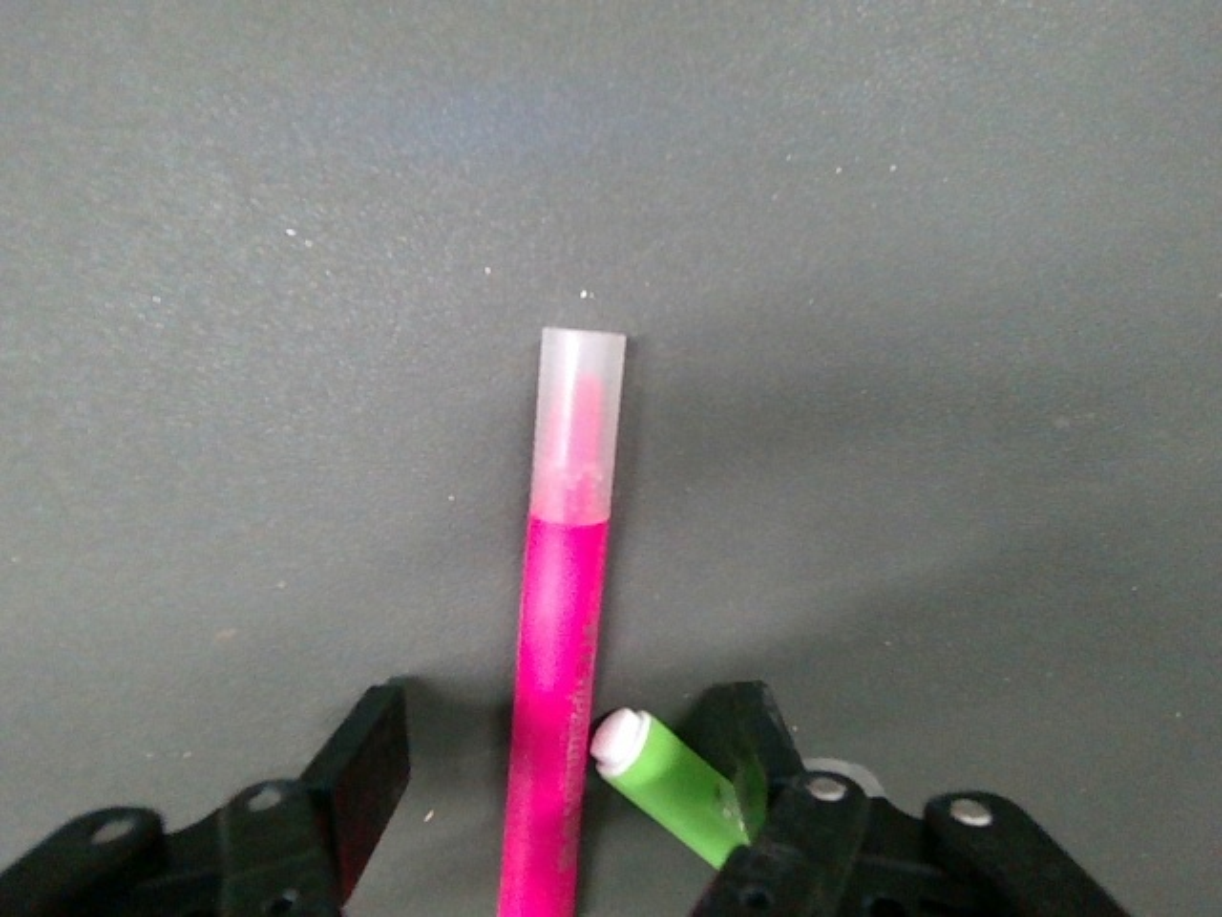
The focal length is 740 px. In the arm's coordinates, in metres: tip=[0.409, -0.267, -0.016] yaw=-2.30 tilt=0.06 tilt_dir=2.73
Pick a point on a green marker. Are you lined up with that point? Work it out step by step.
Green marker: at (678, 780)
Where the gripper would land: (570, 746)
Gap right in the picture: about 0.023 m
Gap up in the picture: about -0.001 m
Picture right, in the arm's axes = (cos(yaw), sin(yaw)) = (cos(-2.30), sin(-2.30)) = (-0.666, -0.746)
Picture up, in the arm's axes = (-sin(yaw), cos(yaw)) = (0.746, -0.666)
Move = gap right * picture right + gap up * picture up = 0.023 * (-0.666, -0.746) + (-0.001) * (0.746, -0.666) = (-0.016, -0.016) m
Goal = tip + move = (0.409, -0.267) + (-0.016, -0.016) = (0.393, -0.283) m
Distance to move = sqrt((-0.016)^2 + (-0.016)^2) = 0.023 m
Lined up (within 0.02 m)? 0.023 >= 0.02, so no
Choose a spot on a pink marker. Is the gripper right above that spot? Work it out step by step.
Pink marker: at (564, 633)
Where the gripper would land: (570, 746)
Gap right in the picture: about 0.000 m
Gap up in the picture: about 0.034 m
Picture right, in the arm's axes = (cos(yaw), sin(yaw)) = (cos(-2.30), sin(-2.30)) = (-0.666, -0.746)
Picture up, in the arm's axes = (-sin(yaw), cos(yaw)) = (0.746, -0.666)
Move = gap right * picture right + gap up * picture up = 0.000 * (-0.666, -0.746) + 0.034 * (0.746, -0.666) = (0.025, -0.023) m
Goal = tip + move = (0.409, -0.267) + (0.025, -0.023) = (0.434, -0.290) m
Distance to move = sqrt(0.025^2 + (-0.023)^2) = 0.034 m
Lined up (within 0.02 m)? 0.034 >= 0.02, so no
